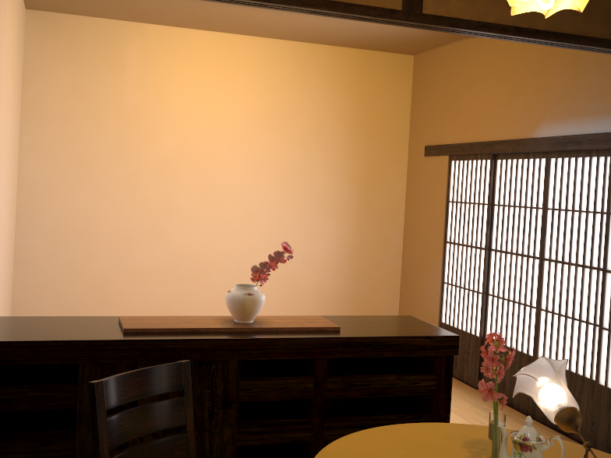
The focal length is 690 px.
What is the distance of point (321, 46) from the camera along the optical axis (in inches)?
269

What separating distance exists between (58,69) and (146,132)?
942mm

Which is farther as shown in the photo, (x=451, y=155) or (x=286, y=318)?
(x=451, y=155)

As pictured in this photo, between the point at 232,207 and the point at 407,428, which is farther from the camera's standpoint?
the point at 232,207

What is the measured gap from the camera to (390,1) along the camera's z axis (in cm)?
321

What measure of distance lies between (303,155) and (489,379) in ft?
8.85

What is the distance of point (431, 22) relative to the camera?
3.29 m

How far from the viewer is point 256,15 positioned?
19.0 feet

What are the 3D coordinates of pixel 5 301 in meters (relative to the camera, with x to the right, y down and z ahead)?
(-2.36, 0.57, 5.36)

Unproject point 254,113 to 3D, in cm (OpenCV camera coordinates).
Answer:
(-50, -113, 666)

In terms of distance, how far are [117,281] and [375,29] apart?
328 centimetres

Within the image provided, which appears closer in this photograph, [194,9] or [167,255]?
[194,9]

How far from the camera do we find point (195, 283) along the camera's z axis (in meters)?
6.60

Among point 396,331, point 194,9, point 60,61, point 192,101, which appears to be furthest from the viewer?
point 192,101

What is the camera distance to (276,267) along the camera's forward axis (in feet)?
10.9

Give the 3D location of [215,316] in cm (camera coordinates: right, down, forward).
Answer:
(-43, 42, 332)

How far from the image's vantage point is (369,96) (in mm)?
7055

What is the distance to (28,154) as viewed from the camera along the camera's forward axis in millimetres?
5998

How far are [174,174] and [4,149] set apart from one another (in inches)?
82.3

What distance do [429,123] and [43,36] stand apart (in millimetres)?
3717

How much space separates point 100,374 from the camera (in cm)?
281

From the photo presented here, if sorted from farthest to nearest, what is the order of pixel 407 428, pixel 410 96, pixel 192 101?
pixel 410 96 > pixel 192 101 > pixel 407 428

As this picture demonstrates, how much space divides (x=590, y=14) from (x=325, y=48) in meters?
3.57
